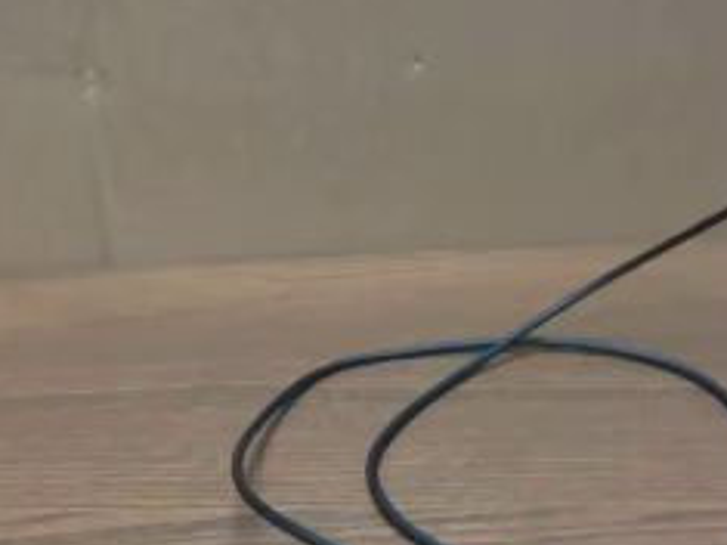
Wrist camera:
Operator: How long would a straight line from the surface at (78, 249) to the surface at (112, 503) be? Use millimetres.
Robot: 260 mm
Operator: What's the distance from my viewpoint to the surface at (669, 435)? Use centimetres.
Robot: 44.3 cm
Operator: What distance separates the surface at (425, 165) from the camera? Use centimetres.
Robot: 61.2 cm
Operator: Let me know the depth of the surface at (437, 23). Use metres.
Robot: 0.582 m
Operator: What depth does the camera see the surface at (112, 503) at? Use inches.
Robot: 16.0 in
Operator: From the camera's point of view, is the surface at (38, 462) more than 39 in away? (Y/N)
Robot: N
